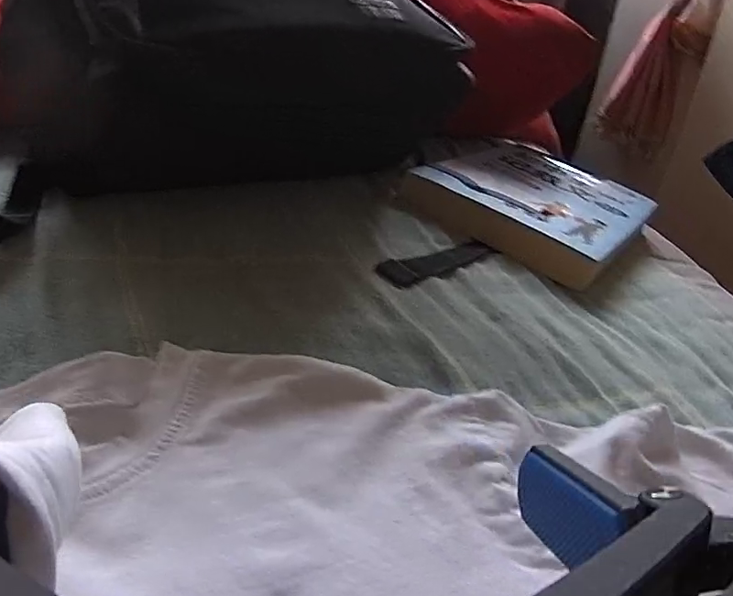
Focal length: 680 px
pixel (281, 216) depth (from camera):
475 mm
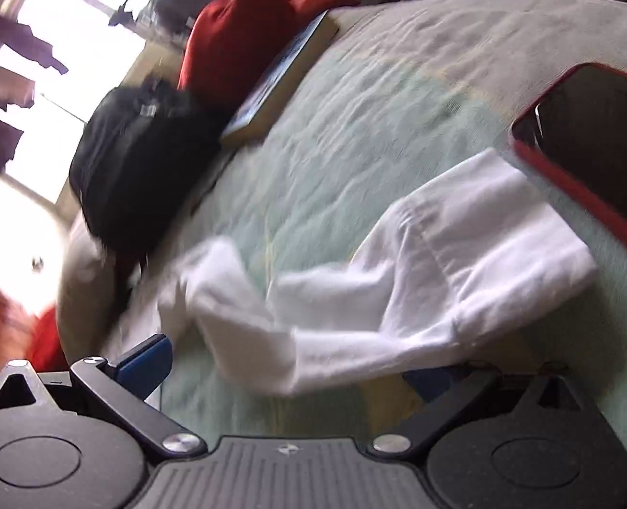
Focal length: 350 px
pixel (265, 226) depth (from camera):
300 mm
